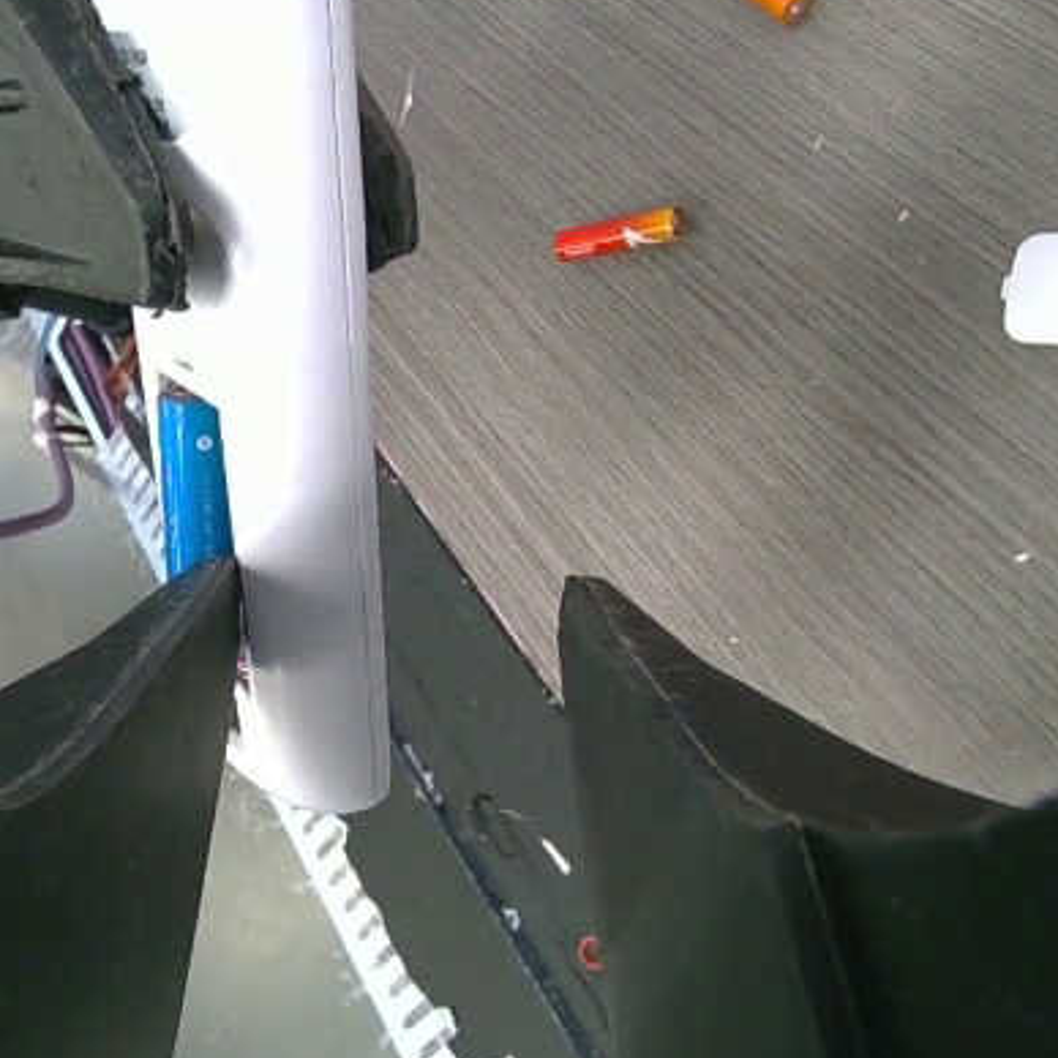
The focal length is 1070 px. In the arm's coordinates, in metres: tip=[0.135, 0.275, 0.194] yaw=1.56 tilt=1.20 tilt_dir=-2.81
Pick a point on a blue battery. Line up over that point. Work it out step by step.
Blue battery: at (189, 445)
Where the gripper would land: (395, 588)
Gap right in the picture ≈ -0.016 m
Gap up in the picture ≈ 0.019 m
Picture right, in the arm's axes = (cos(yaw), sin(yaw)) = (cos(1.56), sin(1.56)) = (0.011, 1.000)
Picture up, in the arm's axes = (-sin(yaw), cos(yaw)) = (-1.000, 0.011)
Move = gap right × picture right + gap up × picture up = -0.016 × (0.011, 1.000) + 0.019 × (-1.000, 0.011) = (-0.019, -0.016) m
New position = tip + move = (0.135, 0.275) + (-0.019, -0.016) = (0.116, 0.259) m
Length of the move = √((-0.019)² + (-0.016)²) = 0.025 m
Lined up before moving (within 0.02 m)? 0.025 ≥ 0.02, so no
